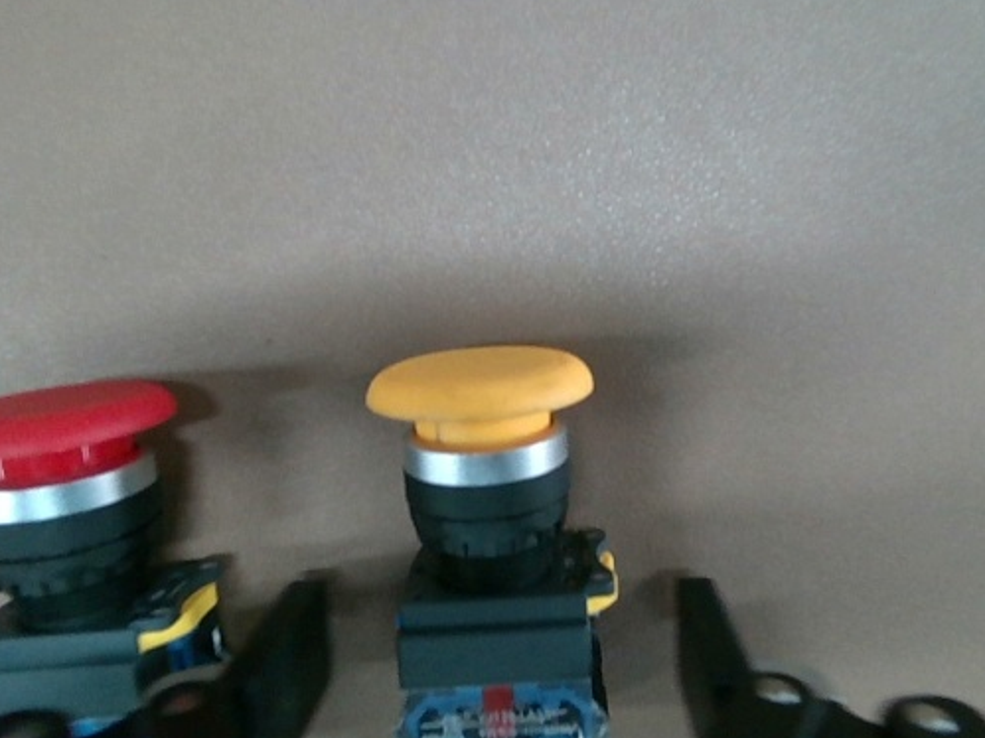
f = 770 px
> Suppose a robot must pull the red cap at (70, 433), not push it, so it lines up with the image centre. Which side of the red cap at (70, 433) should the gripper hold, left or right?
Right.
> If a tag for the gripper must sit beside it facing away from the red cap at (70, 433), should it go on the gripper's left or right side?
Right.
